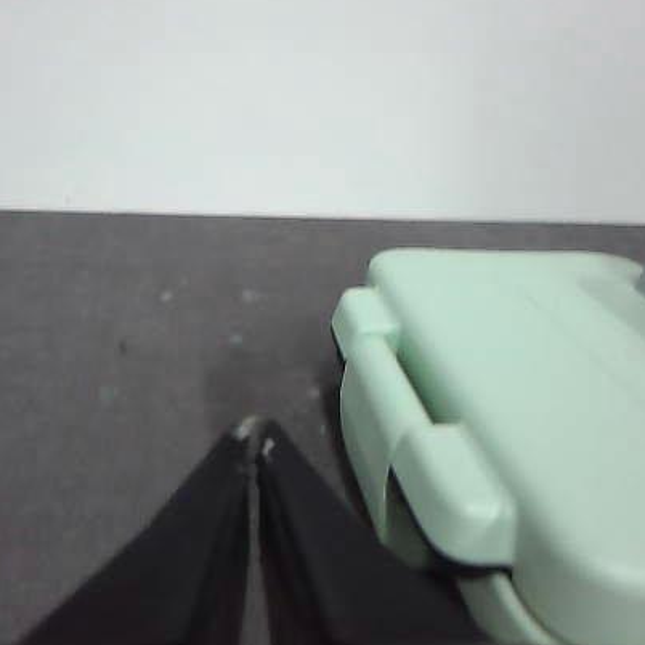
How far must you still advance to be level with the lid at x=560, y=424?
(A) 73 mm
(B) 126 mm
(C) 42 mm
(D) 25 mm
B
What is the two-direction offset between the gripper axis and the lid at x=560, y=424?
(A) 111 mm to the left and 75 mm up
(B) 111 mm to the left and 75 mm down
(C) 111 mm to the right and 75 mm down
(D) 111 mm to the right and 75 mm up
C
